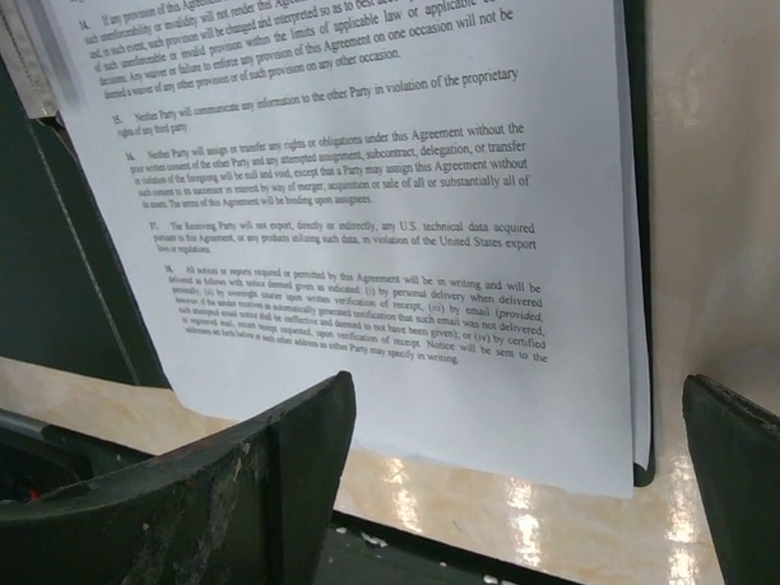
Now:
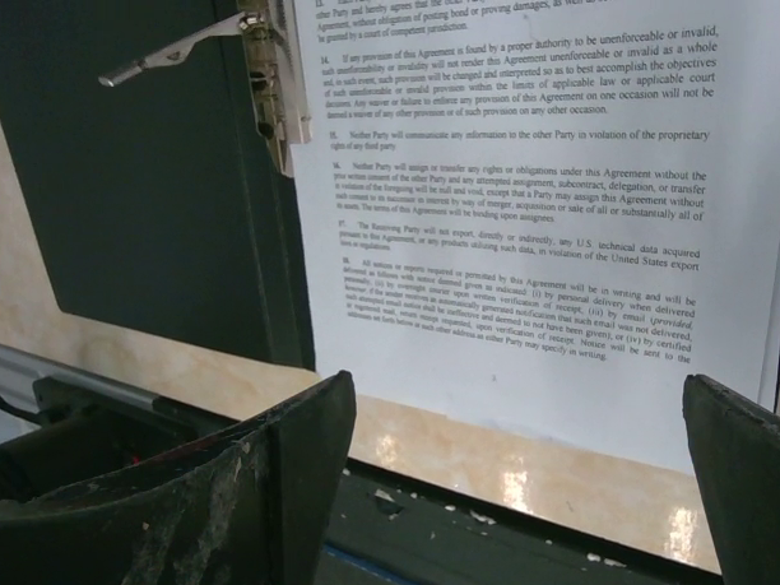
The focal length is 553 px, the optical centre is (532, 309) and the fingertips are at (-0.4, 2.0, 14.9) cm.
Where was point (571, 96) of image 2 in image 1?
[357, 40]
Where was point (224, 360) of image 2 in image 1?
[95, 384]
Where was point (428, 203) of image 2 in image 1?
[237, 192]
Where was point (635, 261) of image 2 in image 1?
[466, 243]
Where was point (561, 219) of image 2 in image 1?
[378, 199]
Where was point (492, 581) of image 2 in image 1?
out of view
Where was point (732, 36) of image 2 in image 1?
out of view
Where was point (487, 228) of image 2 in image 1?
[304, 217]
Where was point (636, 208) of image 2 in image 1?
[455, 176]
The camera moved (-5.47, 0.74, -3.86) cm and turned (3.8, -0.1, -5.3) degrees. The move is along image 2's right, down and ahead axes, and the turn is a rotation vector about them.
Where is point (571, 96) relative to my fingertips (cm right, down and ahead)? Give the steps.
Match in image 1: (357, 40)
Lens distortion: small
Without the rotation = (357, 40) rotated by (-3.8, 0.1, 5.3) degrees = (386, 70)
Parallax in x = 386 − 571 = -185 px
Pixels from centre = 386 − 532 = -146 px
Depth = (focal length × move right − pixels from centre × move ahead) ÷ parallax = (553 × (-5.47) − (-146) × (-3.86)) ÷ (-185) = (-3024.91 − 563.56) ÷ (-185) = -3588.47 ÷ (-185) = 19.4 cm
Right of the camera = (x − centre x) × depth ÷ focal length = (571 − 532) × 19.4 ÷ 553 = 1.4 cm
Down from the camera = (y − centre y) × depth ÷ focal length = (96 − 309) × 19.4 ÷ 553 = -7.5 cm
Offset = (right, down, depth) − fingertips = (1.4, -7.5, 19.4) − (-0.4, 2.0, 14.9) = (1.8, -9.5, 4.5) cm
Between the fingers? no
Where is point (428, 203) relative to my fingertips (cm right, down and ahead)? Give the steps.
Match in image 1: (237, 192)
Lens distortion: small
Without the rotation = (237, 192) rotated by (-3.8, 0.1, 5.3) degrees = (252, 204)
Parallax in x = 252 − 428 = -176 px
Pixels from centre = 252 − 532 = -280 px
Depth = (focal length × move right − pixels from centre × move ahead) ÷ parallax = (553 × (-5.47) − (-280) × (-3.86)) ÷ (-176) = (-3024.91 − 1080.8) ÷ (-176) = -4105.71 ÷ (-176) = 23.3 cm
Right of the camera = (x − centre x) × depth ÷ focal length = (428 − 532) × 23.3 ÷ 553 = -4.4 cm
Down from the camera = (y − centre y) × depth ÷ focal length = (203 − 309) × 23.3 ÷ 553 = -4.5 cm
Offset = (right, down, depth) − fingertips = (-4.4, -4.5, 23.3) − (-0.4, 2.0, 14.9) = (-4.0, -6.5, 8.4) cm
Between the fingers? no
